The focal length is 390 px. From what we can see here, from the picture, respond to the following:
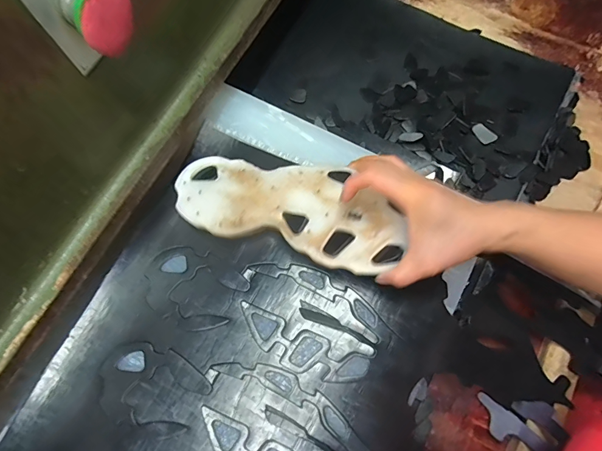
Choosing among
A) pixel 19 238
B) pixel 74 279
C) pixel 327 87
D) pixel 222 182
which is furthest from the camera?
pixel 327 87

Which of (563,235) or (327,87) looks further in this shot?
(327,87)

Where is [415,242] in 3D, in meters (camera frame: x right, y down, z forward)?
(0.096, 0.014, 0.326)

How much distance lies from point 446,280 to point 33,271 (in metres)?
0.376

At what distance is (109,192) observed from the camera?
0.365 meters

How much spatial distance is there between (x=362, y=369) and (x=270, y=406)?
0.091m

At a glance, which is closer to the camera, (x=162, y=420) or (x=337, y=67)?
(x=162, y=420)

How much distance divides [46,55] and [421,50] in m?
0.446

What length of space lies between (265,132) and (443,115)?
0.230 m

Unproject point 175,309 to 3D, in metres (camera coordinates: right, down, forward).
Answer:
(-0.124, 0.083, 0.386)

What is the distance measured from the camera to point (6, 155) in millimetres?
268

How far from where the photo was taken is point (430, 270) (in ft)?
1.060

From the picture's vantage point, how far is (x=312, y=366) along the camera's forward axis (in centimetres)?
36.4

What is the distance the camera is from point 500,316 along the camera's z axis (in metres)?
0.404

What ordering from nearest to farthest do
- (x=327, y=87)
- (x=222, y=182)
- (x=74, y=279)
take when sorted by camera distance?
(x=74, y=279) → (x=222, y=182) → (x=327, y=87)

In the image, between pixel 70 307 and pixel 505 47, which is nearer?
pixel 70 307

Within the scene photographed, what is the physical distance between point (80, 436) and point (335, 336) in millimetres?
248

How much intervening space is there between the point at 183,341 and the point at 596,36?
2.170 ft

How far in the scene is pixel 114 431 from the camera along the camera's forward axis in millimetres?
352

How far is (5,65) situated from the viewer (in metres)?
0.242

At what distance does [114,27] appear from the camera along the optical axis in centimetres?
26.3

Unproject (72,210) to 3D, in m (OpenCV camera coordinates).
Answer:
(-0.200, -0.013, 0.342)

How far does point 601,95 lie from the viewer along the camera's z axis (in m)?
0.511
